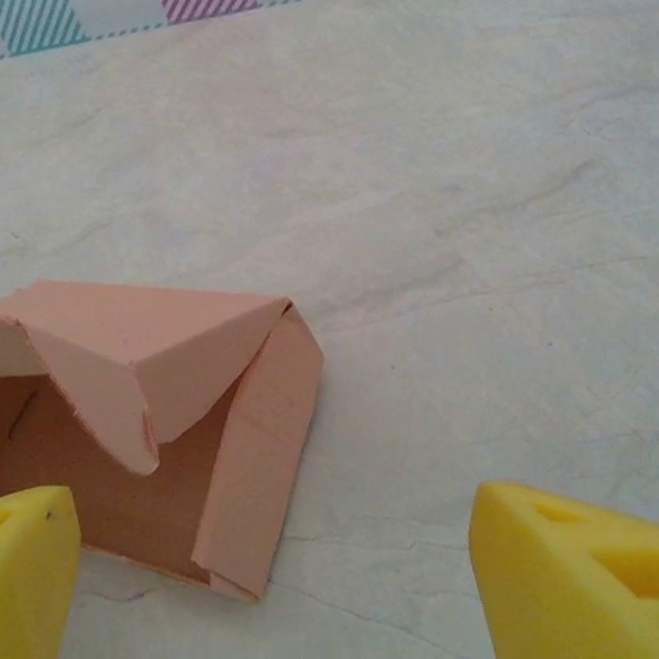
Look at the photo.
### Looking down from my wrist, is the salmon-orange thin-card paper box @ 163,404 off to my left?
yes

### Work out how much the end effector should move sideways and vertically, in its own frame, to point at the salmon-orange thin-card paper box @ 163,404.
left 31 mm and down 39 mm

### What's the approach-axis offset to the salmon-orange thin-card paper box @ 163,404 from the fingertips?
around 79 mm

